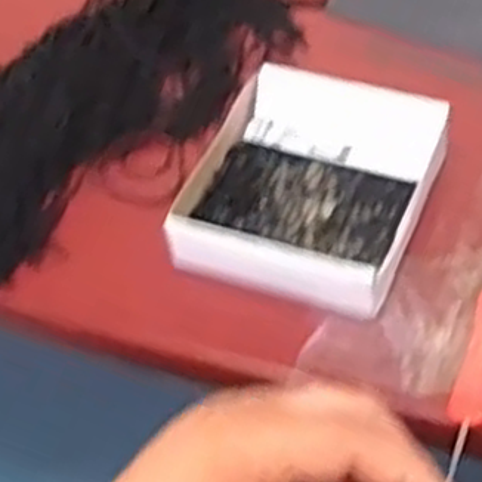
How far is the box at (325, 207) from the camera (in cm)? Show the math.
Edges: (201, 155), (421, 215)
True size ≈ 10.2 cm
Size in pixels = sqrt((421 - 201)^2 + (215 - 155)^2) = 228 px
Focal length ≈ 1080 px
Distance = focal length * true size / size in pixels = 1080 * 10.2 / 228 = 48.3 cm
